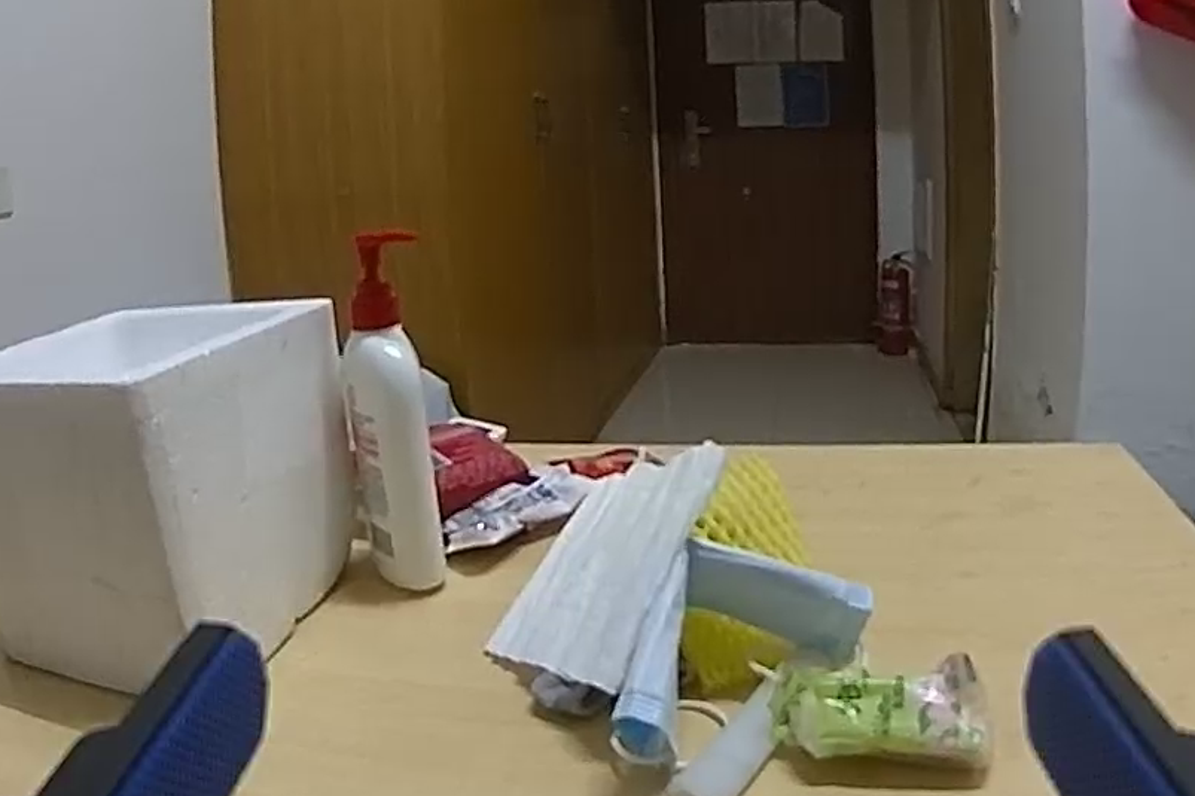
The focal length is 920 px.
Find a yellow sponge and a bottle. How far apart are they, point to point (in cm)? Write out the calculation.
Yellow sponge: at (753, 515), depth ≈ 43.2 cm
Bottle: at (381, 360), depth ≈ 46.8 cm
Gap across the image ≈ 20.5 cm
Depth gap = 46.8 − 43.2 = 3.6 cm
Straight-line distance = √(gap across the image² + depth gap²) = √(20.5² + 3.6²) = 20.8 cm
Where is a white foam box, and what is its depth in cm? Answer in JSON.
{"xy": [149, 475], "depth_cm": 34.1}
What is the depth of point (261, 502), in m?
0.422
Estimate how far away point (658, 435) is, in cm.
316.7
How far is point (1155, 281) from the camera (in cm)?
154.5
